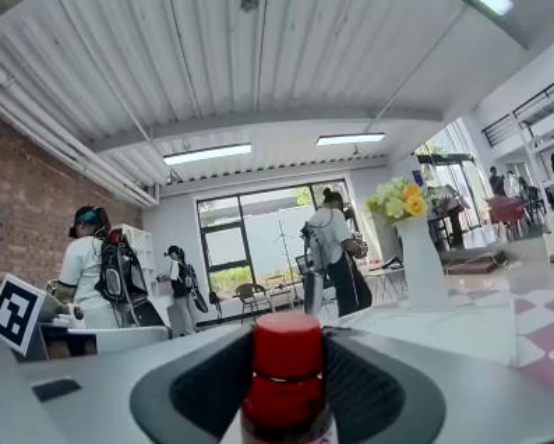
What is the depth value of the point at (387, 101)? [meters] Around 2.72 m.
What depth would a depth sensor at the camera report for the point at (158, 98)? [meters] Around 2.02 m.
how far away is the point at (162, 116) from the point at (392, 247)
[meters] Around 4.51 m.
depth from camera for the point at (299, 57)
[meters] Around 1.88 m.
